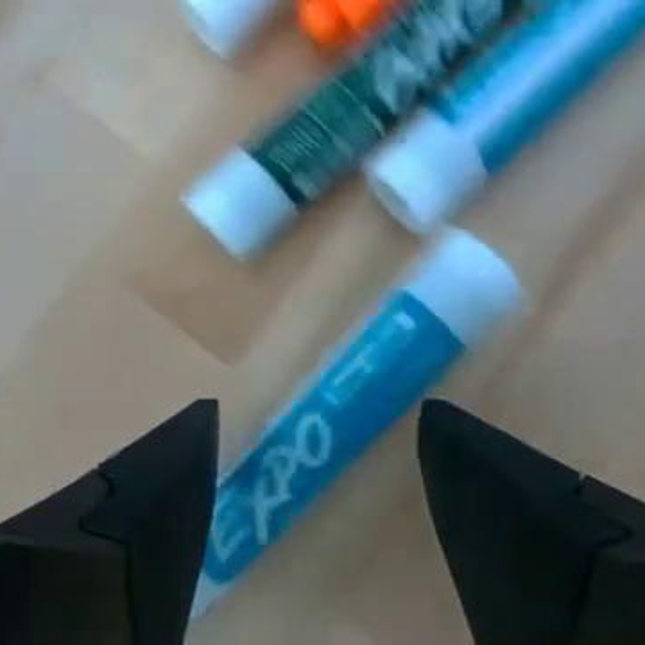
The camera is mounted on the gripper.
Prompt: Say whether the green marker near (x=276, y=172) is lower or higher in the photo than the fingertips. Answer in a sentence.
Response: In the photo, the green marker near (x=276, y=172) appears higher than the fingertips.

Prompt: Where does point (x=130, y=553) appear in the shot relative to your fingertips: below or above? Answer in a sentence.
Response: Point (x=130, y=553) appears below the fingertips in the shot.

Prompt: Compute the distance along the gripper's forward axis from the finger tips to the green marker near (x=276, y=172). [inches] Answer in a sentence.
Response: In the gripper's forward direction, the gap from the tips to the green marker near (x=276, y=172) measures 0.9 in.

